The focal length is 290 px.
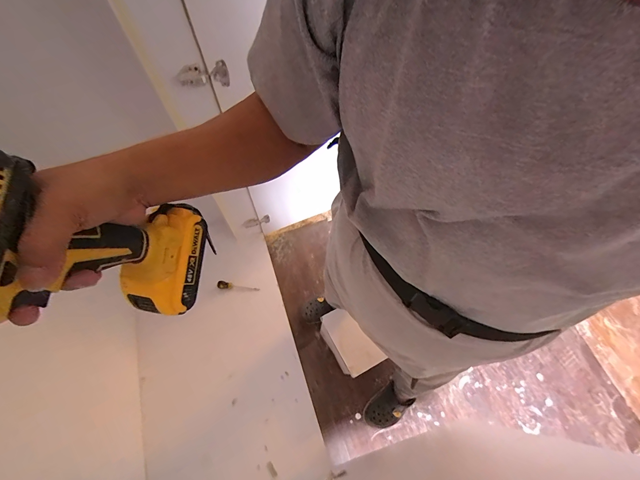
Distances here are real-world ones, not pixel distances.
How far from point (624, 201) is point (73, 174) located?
38.2 cm

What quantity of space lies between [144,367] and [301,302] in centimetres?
60.7

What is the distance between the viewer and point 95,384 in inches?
36.88

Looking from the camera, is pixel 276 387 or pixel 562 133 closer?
pixel 562 133

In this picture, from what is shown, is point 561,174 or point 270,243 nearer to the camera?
point 561,174

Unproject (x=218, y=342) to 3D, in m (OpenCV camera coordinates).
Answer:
(-0.390, 0.394, 1.127)

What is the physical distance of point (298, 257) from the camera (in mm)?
1375

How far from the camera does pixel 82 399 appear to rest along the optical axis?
0.916 metres

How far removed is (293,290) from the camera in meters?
1.275

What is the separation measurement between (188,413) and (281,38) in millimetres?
1182

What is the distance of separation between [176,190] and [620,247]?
371 mm

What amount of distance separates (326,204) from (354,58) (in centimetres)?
123.6

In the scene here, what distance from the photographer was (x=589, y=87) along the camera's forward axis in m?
0.147

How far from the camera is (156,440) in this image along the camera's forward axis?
39.08 inches

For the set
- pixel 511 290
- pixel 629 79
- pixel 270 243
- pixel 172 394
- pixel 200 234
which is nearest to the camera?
pixel 629 79

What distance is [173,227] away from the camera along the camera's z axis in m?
0.306

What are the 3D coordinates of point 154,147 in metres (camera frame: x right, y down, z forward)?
(-0.163, -0.091, 0.288)

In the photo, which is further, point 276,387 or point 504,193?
point 276,387

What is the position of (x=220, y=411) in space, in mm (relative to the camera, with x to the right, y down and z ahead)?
(-357, 616, 1048)

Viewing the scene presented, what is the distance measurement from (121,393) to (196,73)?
1022mm

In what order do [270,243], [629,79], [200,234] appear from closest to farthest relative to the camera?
1. [629,79]
2. [200,234]
3. [270,243]

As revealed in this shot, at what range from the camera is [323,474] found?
38.17 inches

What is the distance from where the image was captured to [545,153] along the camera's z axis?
173 millimetres
